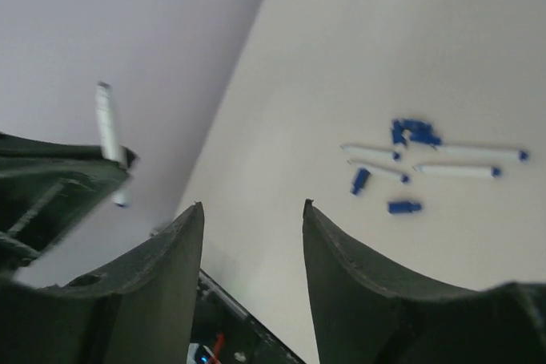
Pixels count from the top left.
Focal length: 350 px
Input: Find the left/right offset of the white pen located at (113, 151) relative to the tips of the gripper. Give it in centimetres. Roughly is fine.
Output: 8 centimetres left
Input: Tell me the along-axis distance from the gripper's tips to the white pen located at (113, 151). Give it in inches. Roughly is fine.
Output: About 2 inches
